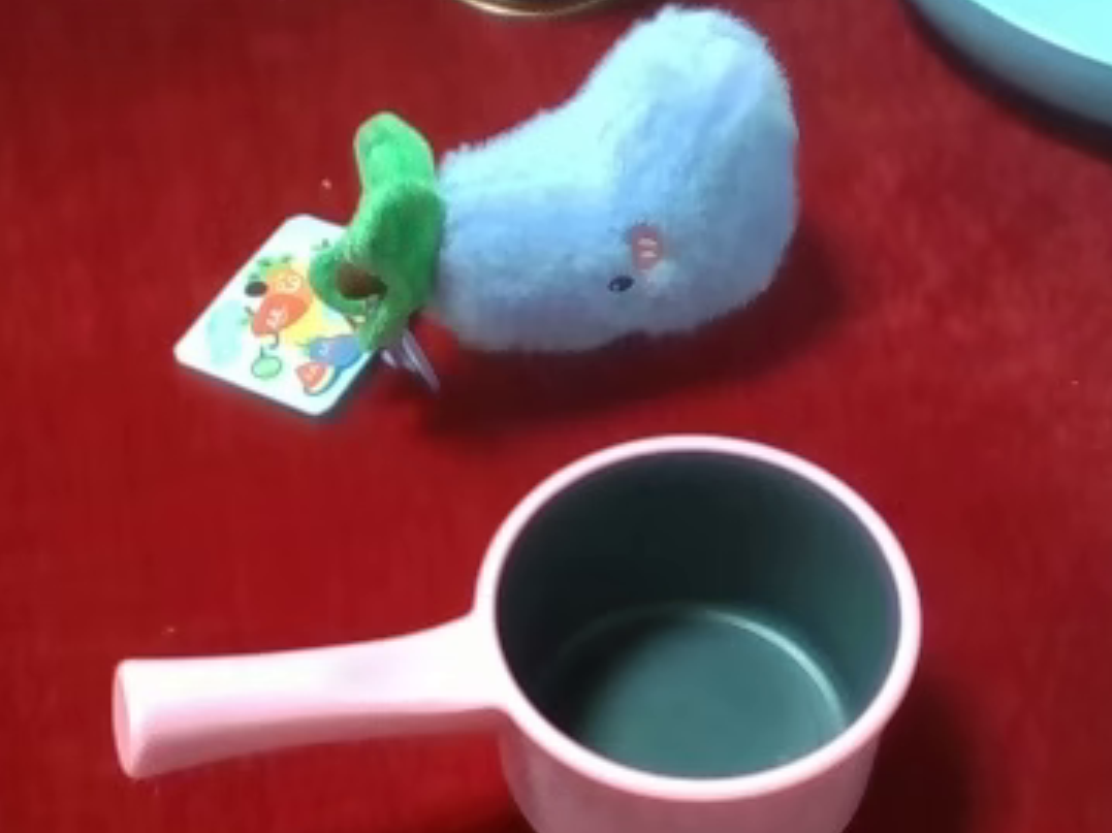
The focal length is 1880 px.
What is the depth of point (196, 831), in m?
0.412
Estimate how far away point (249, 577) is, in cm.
44.8
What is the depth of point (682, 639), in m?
0.430
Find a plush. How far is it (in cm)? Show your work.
Position in the image: (633, 215)
Edges: (326, 299), (794, 127)
Span in pixels = √((794 − 326)² + (299 − 127)²) = 499 px
True span ≈ 11.7 cm
Distance from the camera = focal length × true span ÷ span in pixels = 1880 × 11.7 ÷ 499 = 44.1 cm
